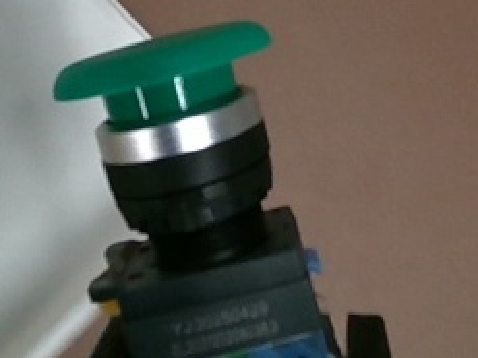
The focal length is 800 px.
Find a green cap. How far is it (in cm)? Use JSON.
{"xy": [168, 77], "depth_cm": 13.3}
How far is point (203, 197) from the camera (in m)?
0.135
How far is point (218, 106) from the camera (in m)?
0.135
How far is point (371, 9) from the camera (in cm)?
44.0
